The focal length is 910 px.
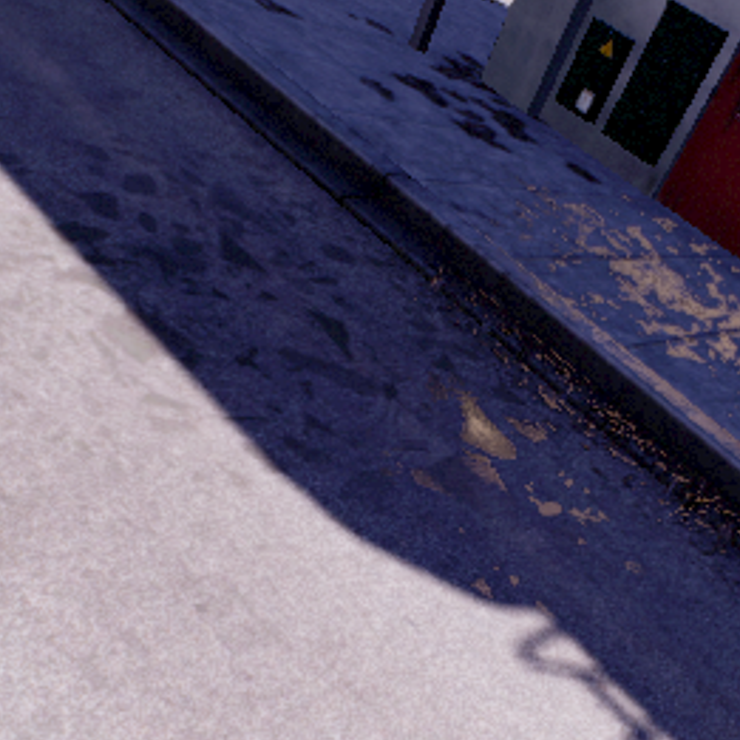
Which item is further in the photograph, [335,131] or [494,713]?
[335,131]

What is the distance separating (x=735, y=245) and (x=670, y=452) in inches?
212

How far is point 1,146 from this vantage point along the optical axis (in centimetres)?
640

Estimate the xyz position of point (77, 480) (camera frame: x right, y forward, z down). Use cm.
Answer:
(-123, 400, 50)

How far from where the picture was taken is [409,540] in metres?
4.45

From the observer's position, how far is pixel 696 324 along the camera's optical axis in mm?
8072

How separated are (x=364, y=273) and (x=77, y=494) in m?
3.44

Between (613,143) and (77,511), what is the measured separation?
949 cm

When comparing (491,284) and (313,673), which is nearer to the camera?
(313,673)

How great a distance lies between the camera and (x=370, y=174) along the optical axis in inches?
321

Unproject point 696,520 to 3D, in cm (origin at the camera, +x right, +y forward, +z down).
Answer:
(215, 568, 99)

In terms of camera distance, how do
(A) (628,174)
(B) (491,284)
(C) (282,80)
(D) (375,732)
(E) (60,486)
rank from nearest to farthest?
(D) (375,732), (E) (60,486), (B) (491,284), (C) (282,80), (A) (628,174)

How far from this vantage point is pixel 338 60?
34.7 ft

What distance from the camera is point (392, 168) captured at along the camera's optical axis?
8.21 meters

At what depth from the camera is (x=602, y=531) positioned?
16.9 ft

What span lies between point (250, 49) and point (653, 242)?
14.6 feet

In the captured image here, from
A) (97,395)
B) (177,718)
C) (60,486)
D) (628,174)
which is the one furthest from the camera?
(628,174)

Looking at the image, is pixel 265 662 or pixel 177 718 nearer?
pixel 177 718

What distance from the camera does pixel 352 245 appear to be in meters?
7.27

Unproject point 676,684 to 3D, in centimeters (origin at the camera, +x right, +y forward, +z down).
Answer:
(154, 422, 157)

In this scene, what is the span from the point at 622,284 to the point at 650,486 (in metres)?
2.80

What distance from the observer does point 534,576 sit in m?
4.55

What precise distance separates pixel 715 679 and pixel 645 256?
18.4ft
